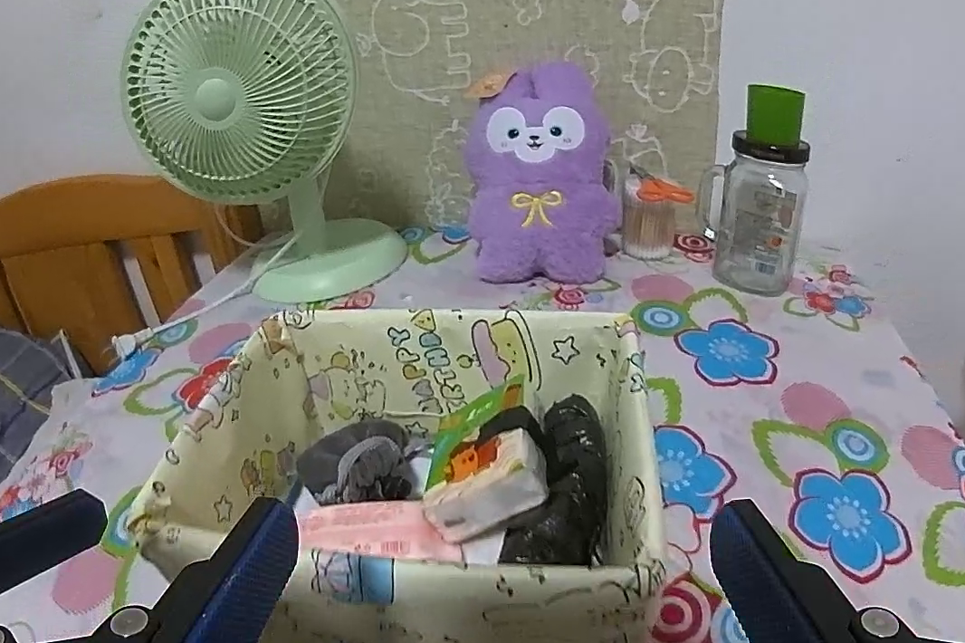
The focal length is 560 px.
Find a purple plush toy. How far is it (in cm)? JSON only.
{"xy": [544, 212], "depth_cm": 47.8}
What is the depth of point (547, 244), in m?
0.486
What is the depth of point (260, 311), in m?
0.501
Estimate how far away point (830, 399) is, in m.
0.349
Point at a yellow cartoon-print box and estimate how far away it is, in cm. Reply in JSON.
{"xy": [308, 375], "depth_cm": 30.5}
